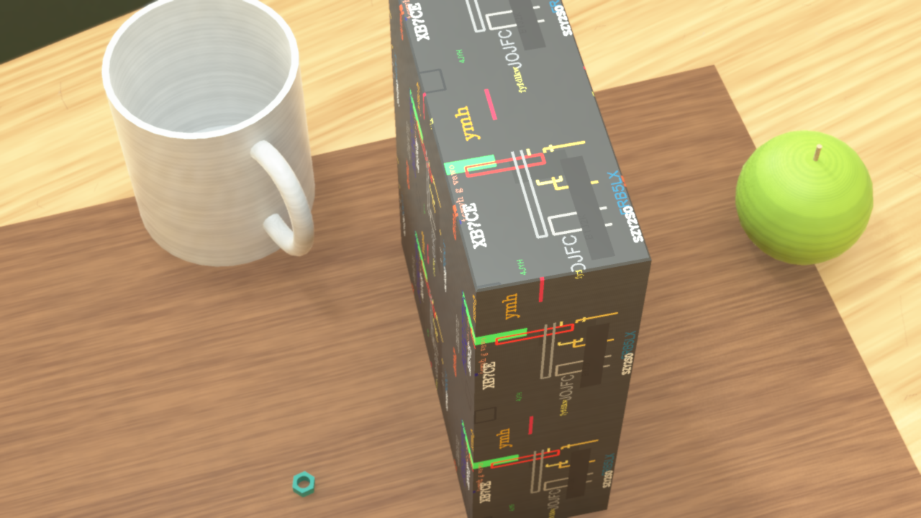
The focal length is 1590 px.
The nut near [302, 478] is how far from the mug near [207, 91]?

approximately 217 millimeters

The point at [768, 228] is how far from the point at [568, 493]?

approximately 169 millimeters

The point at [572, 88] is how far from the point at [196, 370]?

approximately 266 millimeters

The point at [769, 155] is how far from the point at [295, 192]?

approximately 231 millimeters

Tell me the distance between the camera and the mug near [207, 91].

approximately 824 millimeters

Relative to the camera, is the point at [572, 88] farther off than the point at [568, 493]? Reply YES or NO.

NO

